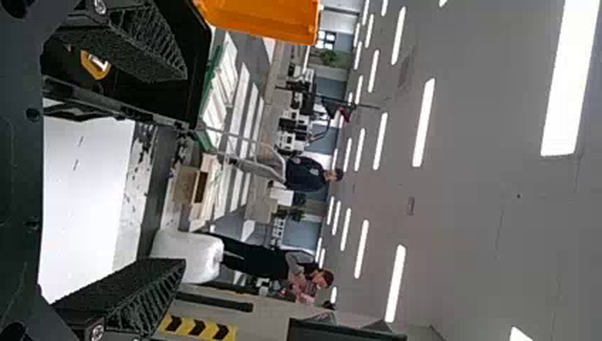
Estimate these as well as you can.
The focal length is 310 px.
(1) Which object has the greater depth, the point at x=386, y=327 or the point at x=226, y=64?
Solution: The point at x=226, y=64
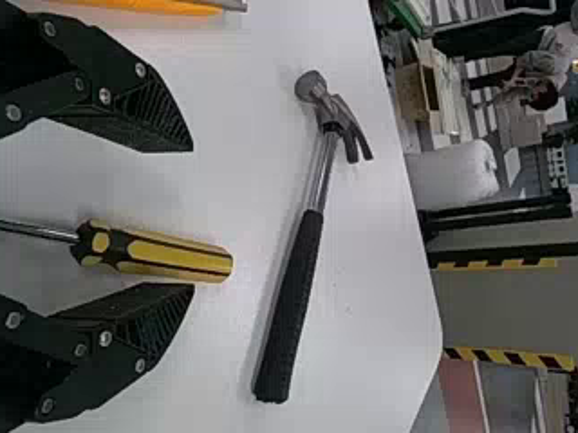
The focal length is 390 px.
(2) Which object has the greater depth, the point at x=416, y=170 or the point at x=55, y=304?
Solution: The point at x=416, y=170
